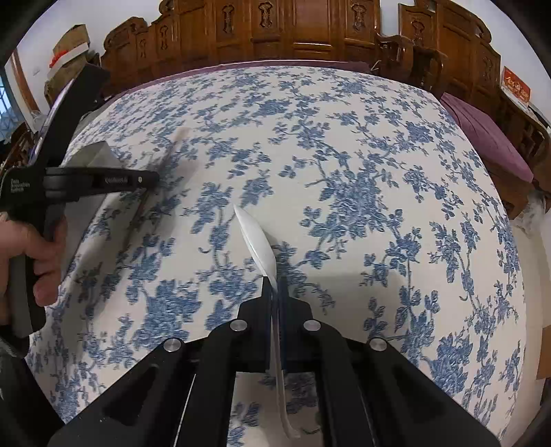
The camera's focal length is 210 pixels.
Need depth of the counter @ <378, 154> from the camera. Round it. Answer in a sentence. It's 21 cm away.
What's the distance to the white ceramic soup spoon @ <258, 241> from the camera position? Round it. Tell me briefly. Roughly 14 cm.
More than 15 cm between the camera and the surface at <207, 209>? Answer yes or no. yes
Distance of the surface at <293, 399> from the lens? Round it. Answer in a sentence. That's 11 cm.
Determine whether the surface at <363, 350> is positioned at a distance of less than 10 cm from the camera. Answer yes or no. yes
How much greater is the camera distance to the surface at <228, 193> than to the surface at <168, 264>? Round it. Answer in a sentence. That's about 3 cm.
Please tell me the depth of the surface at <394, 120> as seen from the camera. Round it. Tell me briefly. 26 cm from the camera.
